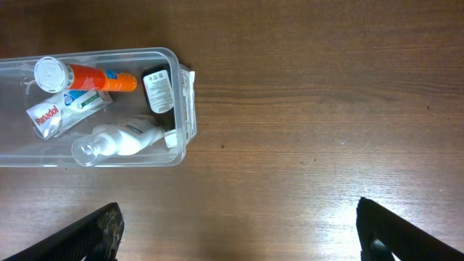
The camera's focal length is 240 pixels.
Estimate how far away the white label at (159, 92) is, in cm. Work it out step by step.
Actual size ≈ 5.4 cm
Endpoints: (154, 73), (165, 111)
Apparent size = √((165 − 154)² + (111 − 73)²) = 40 px
Distance from the camera = focal length × actual size / apparent size = 240 × 5.4 / 40 = 32.4 cm
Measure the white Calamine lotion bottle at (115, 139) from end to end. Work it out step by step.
Actual size ≈ 11.3 cm
Endpoints: (71, 151), (160, 128)
Apparent size = √((160 − 71)² + (151 − 128)²) = 92 px
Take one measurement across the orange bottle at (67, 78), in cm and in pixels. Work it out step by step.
Actual size ≈ 12.2 cm
Endpoints: (34, 71), (128, 91)
Apparent size = √((128 − 34)² + (91 − 71)²) = 96 px
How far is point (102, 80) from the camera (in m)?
0.281
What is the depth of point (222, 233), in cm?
38.7
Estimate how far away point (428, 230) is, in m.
0.342
